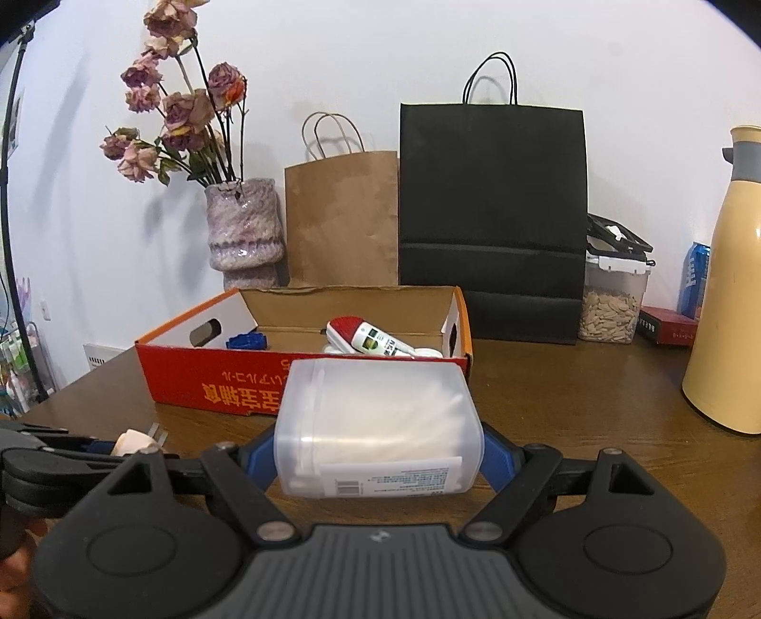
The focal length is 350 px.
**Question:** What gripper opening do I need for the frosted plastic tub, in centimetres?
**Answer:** approximately 7.5 cm

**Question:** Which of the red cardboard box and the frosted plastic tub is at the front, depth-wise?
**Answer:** the frosted plastic tub

